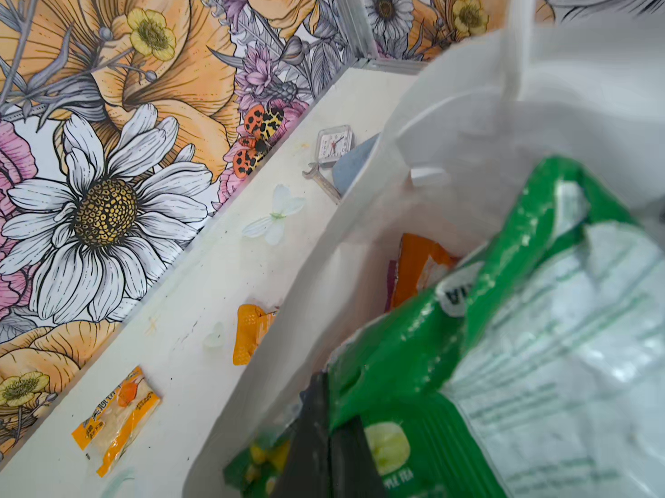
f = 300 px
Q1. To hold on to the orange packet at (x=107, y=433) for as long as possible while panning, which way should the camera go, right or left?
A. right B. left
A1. B.

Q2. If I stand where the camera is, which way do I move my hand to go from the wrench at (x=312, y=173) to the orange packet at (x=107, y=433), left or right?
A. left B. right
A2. A.

